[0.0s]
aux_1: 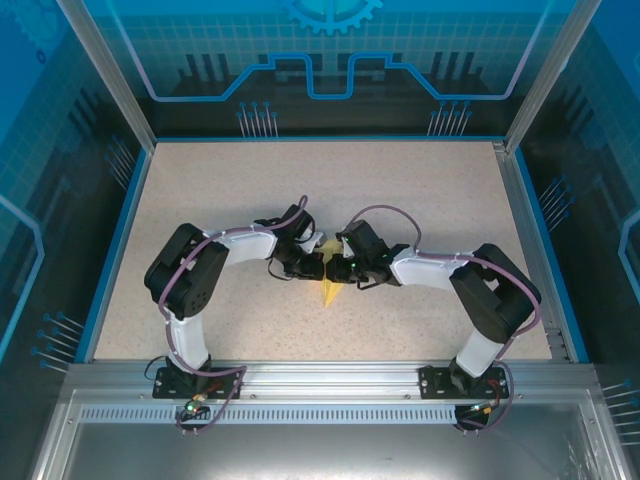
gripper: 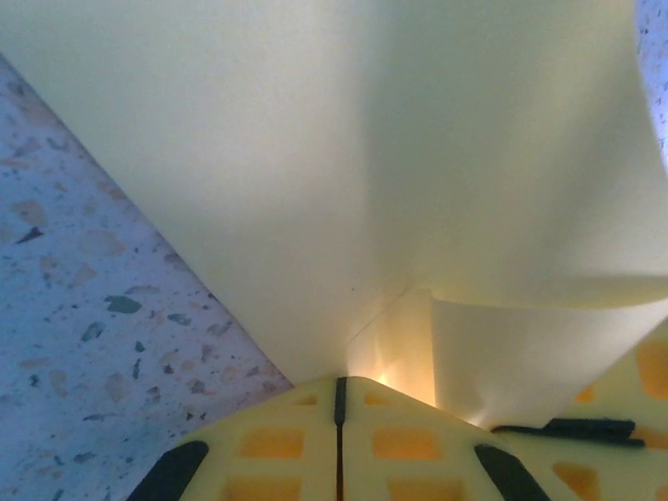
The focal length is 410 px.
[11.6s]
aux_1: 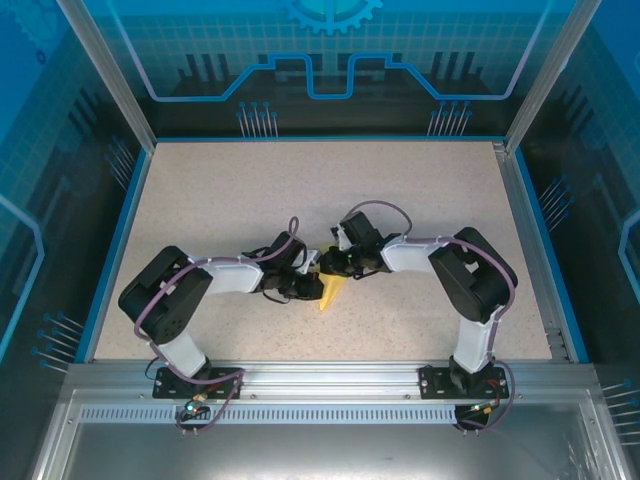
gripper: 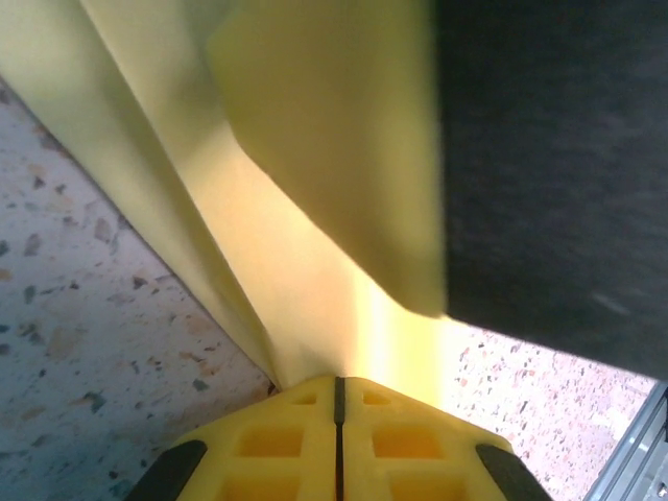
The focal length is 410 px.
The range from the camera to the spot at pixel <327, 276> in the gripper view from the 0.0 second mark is 3 in.
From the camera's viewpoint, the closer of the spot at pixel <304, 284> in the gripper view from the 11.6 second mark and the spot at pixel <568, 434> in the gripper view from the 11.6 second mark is the spot at pixel <304, 284> in the gripper view from the 11.6 second mark.
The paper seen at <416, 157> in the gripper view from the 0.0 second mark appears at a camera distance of 3 in.
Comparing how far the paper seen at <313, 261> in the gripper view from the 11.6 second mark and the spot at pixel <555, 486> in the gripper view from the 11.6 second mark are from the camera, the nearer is the paper seen at <313, 261> in the gripper view from the 11.6 second mark.
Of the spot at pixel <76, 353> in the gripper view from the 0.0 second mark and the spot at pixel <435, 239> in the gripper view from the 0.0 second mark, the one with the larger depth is the spot at pixel <435, 239> in the gripper view from the 0.0 second mark.
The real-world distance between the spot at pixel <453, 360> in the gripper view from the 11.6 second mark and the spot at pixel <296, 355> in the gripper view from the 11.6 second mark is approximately 2 in.
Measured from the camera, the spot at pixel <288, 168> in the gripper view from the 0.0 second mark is 3 in away.
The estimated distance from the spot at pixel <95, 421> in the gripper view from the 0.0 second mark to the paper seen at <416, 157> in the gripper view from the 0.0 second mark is 3 in.
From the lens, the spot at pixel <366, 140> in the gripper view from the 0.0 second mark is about 3 in away.
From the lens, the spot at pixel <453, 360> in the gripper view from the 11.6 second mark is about 5 in away.
